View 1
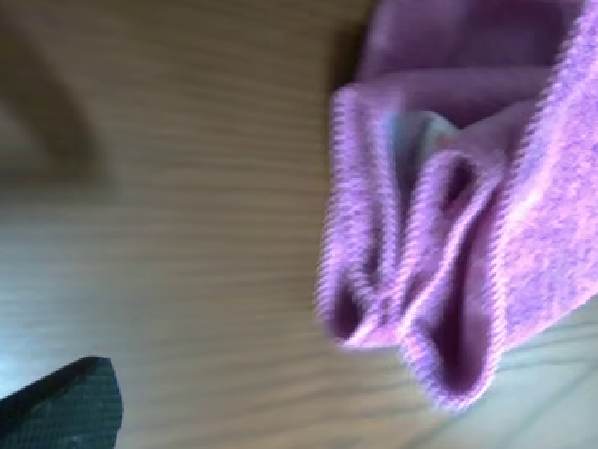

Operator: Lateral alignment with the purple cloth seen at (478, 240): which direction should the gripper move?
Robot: Right
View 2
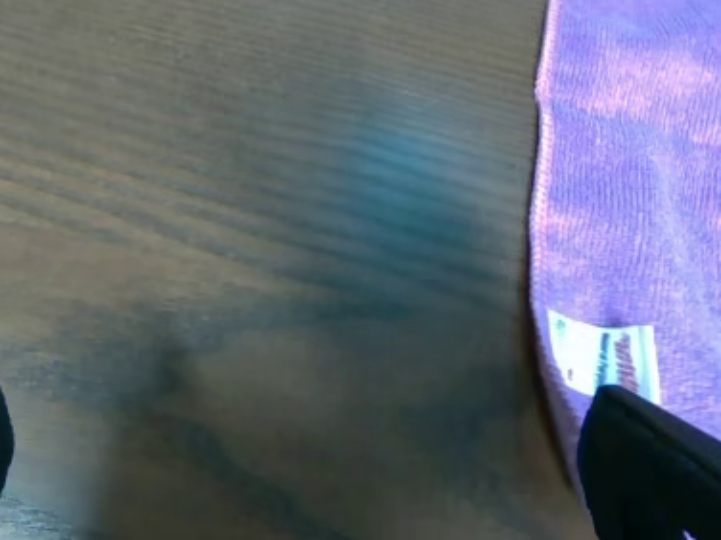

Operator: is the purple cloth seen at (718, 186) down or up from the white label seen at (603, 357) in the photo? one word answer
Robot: Up
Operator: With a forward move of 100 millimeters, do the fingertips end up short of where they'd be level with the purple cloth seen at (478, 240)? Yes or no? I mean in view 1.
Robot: No
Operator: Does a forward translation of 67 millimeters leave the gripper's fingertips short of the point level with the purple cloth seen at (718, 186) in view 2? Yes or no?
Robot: Yes
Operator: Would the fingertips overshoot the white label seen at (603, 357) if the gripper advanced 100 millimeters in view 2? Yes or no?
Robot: Yes
